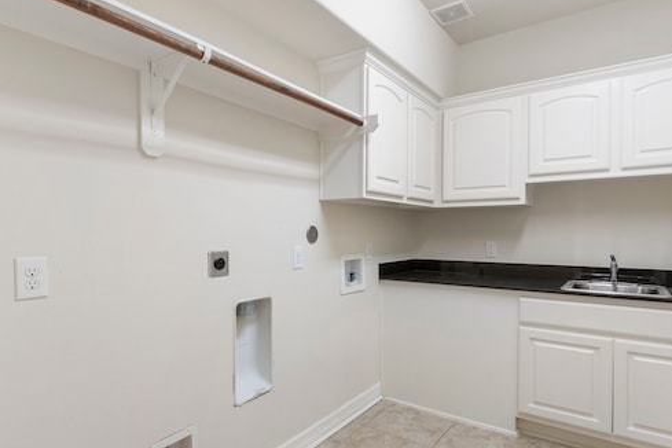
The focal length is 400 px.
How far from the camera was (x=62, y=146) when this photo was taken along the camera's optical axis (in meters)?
1.27

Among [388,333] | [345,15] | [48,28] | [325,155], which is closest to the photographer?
[48,28]

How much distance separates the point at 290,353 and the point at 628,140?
87.8 inches

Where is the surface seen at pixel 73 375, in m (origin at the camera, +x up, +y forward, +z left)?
(-0.50, 1.28, 0.86)

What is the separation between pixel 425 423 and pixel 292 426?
92 centimetres

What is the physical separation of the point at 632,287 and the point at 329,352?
76.9 inches

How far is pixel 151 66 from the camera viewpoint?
1463mm

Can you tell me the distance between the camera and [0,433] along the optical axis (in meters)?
1.13

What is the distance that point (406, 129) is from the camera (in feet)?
8.35

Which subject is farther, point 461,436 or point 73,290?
point 461,436

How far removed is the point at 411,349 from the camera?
9.11 ft

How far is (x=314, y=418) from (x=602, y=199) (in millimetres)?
2322

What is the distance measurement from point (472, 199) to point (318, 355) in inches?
57.9

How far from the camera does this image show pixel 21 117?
118 centimetres

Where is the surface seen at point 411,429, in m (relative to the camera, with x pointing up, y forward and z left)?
(-1.27, 2.45, -0.47)

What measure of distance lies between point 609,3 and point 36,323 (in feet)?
11.6

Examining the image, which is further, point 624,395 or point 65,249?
point 624,395

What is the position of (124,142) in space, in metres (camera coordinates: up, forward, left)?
(0.29, 1.43, 0.75)

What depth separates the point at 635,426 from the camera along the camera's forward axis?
2061mm

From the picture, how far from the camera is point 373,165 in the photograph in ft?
7.37

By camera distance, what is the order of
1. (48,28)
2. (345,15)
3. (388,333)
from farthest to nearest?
(388,333) → (345,15) → (48,28)

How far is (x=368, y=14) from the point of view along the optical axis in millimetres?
2057
